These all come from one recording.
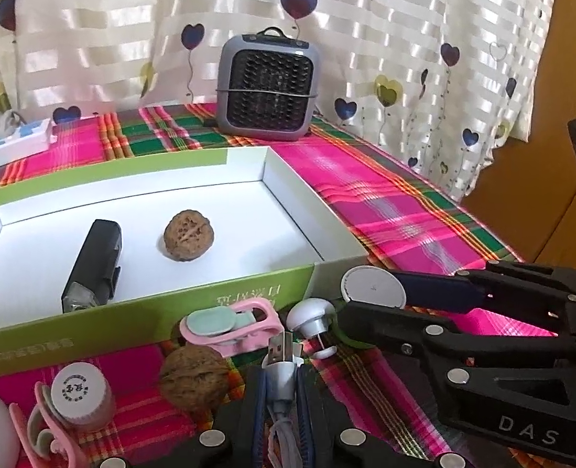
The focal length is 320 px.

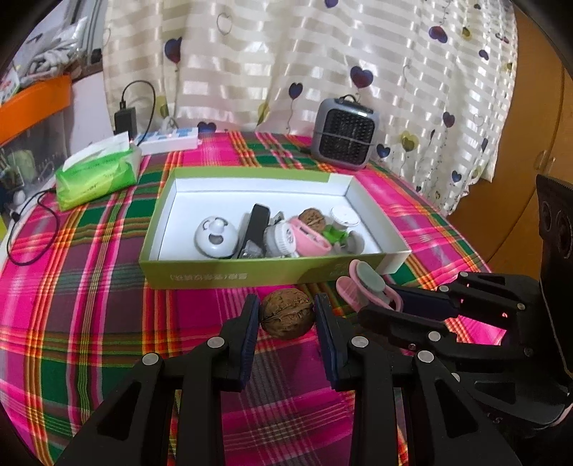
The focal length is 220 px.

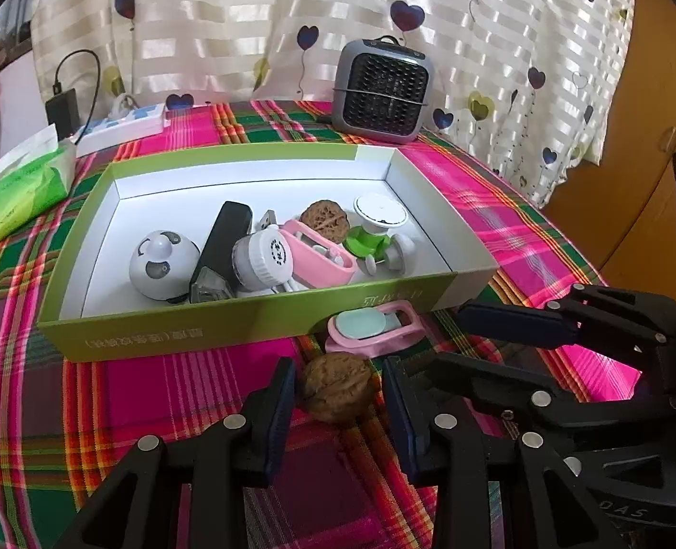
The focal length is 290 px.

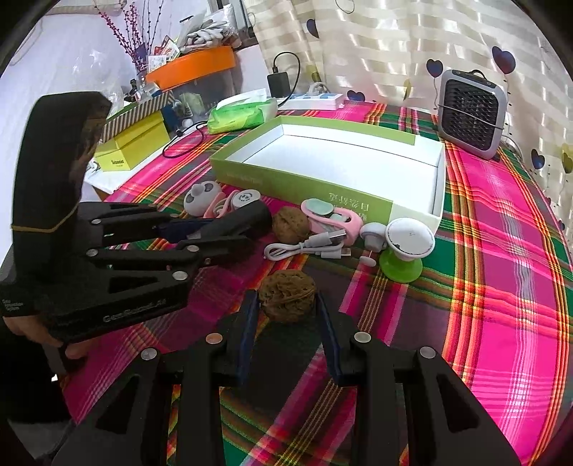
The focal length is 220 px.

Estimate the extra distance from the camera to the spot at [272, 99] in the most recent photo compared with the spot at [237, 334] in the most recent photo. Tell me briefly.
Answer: Close to 29.5 centimeters.
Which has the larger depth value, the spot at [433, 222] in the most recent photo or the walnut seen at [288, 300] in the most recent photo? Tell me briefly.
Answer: Looks like the spot at [433, 222] in the most recent photo.
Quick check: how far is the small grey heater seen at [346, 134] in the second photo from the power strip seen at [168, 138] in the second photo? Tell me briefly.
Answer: approx 32.8 centimeters
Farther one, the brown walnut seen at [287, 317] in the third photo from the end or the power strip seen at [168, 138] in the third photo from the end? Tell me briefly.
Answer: I'd go with the power strip.
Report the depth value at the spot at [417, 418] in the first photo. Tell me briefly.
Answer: I'd estimate 13.5 centimeters.
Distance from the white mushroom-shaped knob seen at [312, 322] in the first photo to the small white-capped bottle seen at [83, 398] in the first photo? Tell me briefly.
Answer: Roughly 11.2 centimeters.
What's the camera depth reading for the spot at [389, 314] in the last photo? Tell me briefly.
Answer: It's 12.2 centimeters away.
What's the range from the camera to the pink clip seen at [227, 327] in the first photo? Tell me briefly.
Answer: The camera is 13.6 centimeters from the pink clip seen at [227, 327] in the first photo.
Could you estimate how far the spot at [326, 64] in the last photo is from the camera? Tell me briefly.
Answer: The camera is 40.3 centimeters from the spot at [326, 64] in the last photo.
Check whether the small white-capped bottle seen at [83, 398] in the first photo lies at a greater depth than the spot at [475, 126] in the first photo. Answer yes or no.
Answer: No.
